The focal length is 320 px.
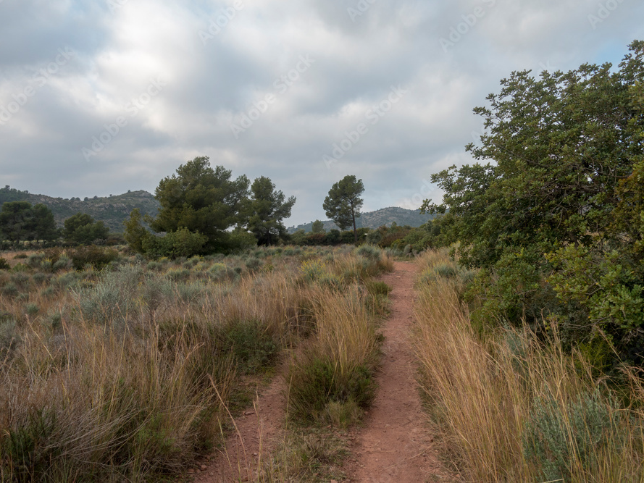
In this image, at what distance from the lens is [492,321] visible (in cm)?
453

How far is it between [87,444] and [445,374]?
10.4 feet

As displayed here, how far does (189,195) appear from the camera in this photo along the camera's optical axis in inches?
1063

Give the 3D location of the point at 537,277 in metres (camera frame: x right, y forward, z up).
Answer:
(2.51, 3.82, -0.42)

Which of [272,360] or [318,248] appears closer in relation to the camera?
[272,360]

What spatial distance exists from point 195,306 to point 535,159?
5.49 m

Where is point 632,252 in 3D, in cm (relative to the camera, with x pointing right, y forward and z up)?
(267, 285, -9)

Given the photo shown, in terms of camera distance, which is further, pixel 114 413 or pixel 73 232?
pixel 73 232

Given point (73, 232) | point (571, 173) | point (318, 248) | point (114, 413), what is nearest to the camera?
point (114, 413)

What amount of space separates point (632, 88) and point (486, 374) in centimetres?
302

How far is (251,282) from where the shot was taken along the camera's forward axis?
293 inches

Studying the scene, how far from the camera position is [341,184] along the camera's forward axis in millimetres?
53944

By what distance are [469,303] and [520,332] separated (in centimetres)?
250

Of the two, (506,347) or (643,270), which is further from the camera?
(506,347)

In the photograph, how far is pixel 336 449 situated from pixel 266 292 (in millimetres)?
3610

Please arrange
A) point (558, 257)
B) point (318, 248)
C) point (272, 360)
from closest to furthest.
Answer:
1. point (558, 257)
2. point (272, 360)
3. point (318, 248)

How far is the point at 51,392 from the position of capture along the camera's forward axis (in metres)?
2.26

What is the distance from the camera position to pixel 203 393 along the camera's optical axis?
11.0 feet

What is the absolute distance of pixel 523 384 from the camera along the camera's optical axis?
3.01 m

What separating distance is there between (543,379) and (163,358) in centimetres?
366

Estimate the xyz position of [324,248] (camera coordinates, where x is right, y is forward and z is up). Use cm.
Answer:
(28, 3749, -77)

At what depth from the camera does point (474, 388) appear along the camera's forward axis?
270 cm

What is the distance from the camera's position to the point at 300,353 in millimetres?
4447
